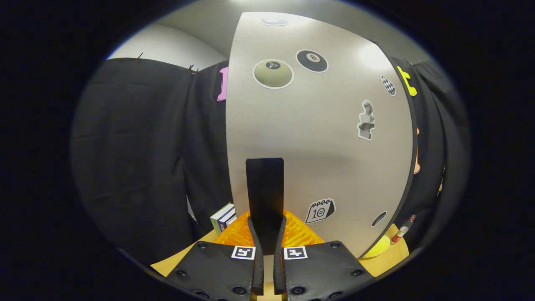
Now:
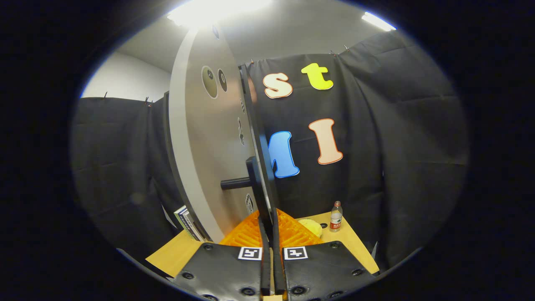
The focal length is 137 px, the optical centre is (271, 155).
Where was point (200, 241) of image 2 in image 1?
hidden
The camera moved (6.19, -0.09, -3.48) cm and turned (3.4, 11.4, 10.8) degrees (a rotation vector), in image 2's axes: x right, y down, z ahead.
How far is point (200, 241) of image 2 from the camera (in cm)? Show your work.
In image 1: hidden, so can't triangulate
Depth ≈ 58.8 cm
